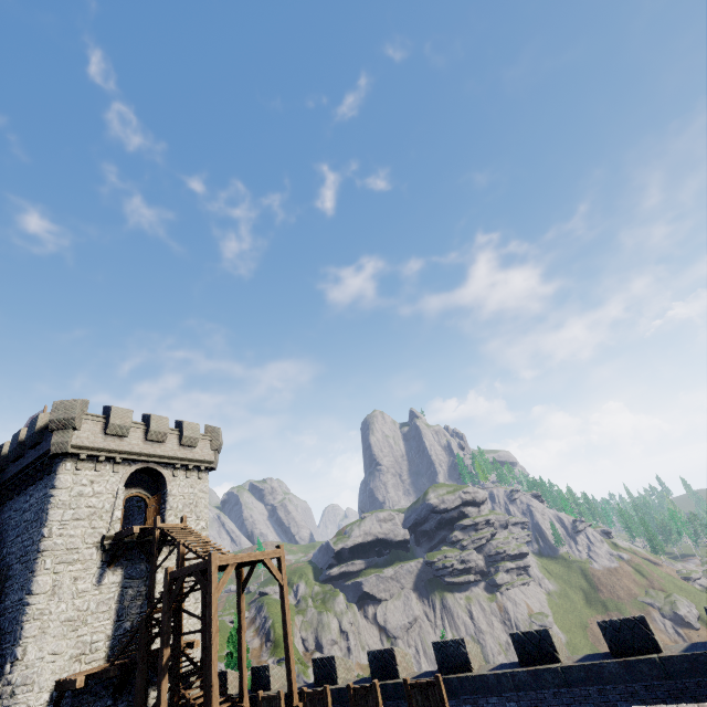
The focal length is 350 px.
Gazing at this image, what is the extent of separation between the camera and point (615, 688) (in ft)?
33.8

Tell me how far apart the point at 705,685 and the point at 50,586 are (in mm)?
25859

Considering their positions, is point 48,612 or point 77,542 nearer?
point 48,612

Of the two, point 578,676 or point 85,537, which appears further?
point 85,537

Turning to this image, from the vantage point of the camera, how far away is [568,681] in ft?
35.7

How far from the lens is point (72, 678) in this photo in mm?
15234

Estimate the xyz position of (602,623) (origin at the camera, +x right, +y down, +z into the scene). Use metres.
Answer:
(7.82, 8.48, 11.09)

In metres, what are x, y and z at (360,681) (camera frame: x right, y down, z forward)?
(0.30, 13.49, 14.56)

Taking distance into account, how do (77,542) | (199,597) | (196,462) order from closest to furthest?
1. (77,542)
2. (199,597)
3. (196,462)

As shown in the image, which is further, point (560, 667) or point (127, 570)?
point (127, 570)

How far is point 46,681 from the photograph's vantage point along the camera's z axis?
51.3 feet

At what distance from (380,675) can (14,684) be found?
15.8m

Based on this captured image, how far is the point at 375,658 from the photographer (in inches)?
564

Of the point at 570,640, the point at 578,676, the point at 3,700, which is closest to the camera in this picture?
the point at 578,676

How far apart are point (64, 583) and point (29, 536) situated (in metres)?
3.62

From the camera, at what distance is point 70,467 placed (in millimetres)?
20375

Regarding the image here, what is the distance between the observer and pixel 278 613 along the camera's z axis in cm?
7244

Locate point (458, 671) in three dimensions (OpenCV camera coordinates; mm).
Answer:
(3779, 11378, 12664)

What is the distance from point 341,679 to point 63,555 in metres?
15.4

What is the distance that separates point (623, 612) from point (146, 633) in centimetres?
10180

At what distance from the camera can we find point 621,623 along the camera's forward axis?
35.7 ft

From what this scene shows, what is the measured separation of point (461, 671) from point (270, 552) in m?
9.00

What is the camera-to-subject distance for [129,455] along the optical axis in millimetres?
23016
